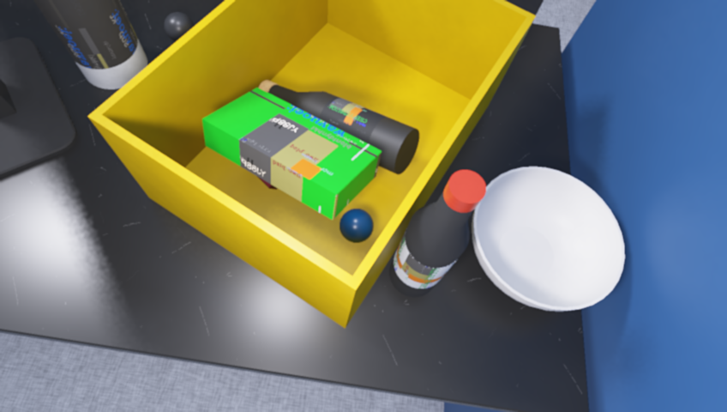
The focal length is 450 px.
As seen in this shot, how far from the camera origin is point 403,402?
1248 millimetres

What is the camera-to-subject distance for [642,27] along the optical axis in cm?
59.1

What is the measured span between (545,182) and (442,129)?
0.164 metres

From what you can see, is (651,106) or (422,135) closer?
(651,106)

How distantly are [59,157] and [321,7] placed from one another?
42.1 cm

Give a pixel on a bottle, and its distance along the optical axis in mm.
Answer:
(357, 124), 542 mm

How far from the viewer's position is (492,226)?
1.932 feet

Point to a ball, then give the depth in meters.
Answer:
(177, 25), 0.654 meters

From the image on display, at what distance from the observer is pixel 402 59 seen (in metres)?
0.702

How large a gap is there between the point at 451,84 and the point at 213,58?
1.142ft

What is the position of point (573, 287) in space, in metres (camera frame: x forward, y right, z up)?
(0.549, 0.256, -0.100)

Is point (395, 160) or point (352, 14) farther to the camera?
point (352, 14)

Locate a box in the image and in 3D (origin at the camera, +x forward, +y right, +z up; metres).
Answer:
[292, 150], at (0.480, -0.076, 0.059)

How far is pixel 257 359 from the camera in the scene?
19.78 inches

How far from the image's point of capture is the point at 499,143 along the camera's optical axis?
0.660 metres

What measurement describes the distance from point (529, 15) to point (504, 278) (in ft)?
1.049

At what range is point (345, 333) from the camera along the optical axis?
0.523 meters

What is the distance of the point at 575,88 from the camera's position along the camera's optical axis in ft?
2.486

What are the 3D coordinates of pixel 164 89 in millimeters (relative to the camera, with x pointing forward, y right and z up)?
(481, -213, 124)

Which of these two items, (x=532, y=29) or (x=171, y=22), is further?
(x=532, y=29)
